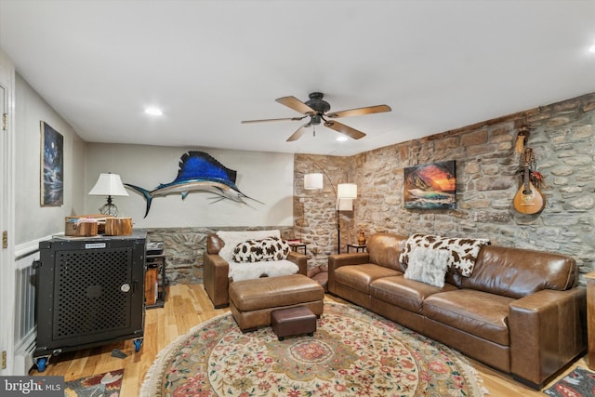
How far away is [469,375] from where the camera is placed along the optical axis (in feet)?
7.30

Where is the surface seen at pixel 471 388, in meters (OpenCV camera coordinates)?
(1.24, 1.35, 2.06)

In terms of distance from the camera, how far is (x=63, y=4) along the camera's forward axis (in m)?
1.40

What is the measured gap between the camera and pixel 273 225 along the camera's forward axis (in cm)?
517

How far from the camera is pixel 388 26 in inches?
61.9

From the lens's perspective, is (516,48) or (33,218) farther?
(33,218)

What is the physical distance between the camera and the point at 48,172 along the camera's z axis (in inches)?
104

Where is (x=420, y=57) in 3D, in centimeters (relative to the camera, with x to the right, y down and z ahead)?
(81, -93, 190)

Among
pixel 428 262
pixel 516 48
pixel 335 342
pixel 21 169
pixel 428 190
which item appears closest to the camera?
pixel 516 48

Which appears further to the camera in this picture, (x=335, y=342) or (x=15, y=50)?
(x=335, y=342)

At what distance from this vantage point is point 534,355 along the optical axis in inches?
79.4

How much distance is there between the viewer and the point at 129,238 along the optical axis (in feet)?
8.08

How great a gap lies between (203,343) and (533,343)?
2645 mm

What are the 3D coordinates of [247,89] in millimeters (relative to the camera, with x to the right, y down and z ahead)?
(-416, -910, 2418)

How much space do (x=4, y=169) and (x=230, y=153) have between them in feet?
10.5

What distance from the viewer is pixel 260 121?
258 cm

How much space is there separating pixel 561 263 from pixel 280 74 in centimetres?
288

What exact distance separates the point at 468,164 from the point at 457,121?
1.81 feet

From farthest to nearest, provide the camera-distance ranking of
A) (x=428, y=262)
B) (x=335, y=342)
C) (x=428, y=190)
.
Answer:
(x=428, y=190) → (x=428, y=262) → (x=335, y=342)

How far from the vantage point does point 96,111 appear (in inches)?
116

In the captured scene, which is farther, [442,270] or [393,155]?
[393,155]

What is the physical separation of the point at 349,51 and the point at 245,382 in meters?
2.40

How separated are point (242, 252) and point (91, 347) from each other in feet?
6.14
